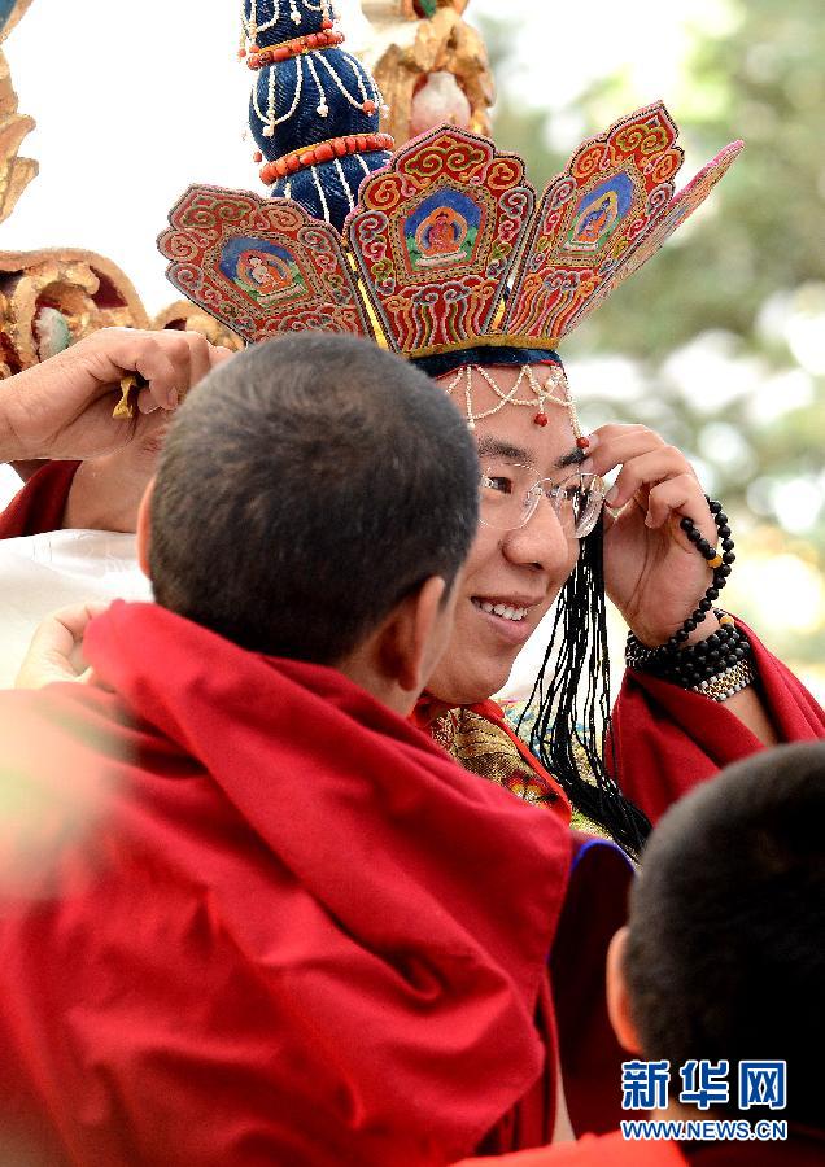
1. Okay, and how long is the red and gold crown decoration seen at (x=444, y=243)? Roughly is fine.
0.4 metres
2. How much distance lies between the eyeglasses seen at (x=528, y=492) and the red and gold crown decoration seen at (x=444, y=243), point to point? Roughly is fine.
0.2 metres
